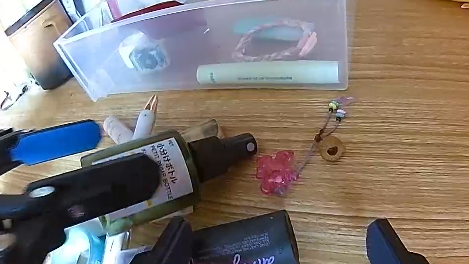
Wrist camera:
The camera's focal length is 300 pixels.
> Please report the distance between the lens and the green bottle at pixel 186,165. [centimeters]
Estimated at 13 centimeters.
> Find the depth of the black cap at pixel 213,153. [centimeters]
Close to 15 centimeters.
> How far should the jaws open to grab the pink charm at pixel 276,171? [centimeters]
Roughly 2 centimeters.
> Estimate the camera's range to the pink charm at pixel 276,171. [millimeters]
Its depth is about 163 millimeters.
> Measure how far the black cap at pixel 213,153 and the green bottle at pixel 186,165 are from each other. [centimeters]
It's about 2 centimeters.
